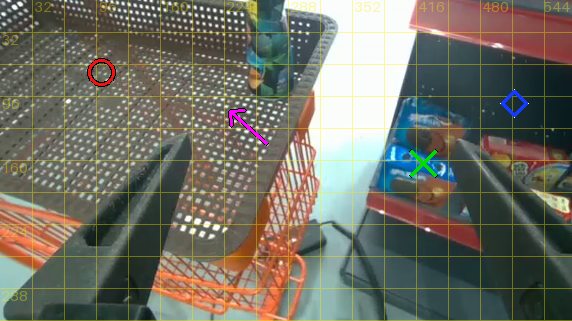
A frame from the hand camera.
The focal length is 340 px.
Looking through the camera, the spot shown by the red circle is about 49.2 cm away.
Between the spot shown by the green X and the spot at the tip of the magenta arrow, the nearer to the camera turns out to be the spot at the tip of the magenta arrow.
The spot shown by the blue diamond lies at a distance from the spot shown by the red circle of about 73.7 cm.
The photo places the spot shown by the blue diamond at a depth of 65.1 cm.
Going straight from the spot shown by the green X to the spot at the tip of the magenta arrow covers 36.6 cm.
